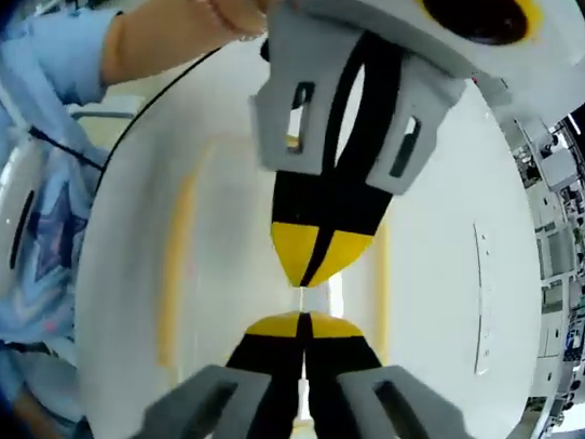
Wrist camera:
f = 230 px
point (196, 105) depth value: 0.239 m.
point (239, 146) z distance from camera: 0.238 m.
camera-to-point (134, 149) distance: 0.200 m.
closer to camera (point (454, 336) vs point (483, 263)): Point (454, 336).
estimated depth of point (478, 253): 0.315 m.
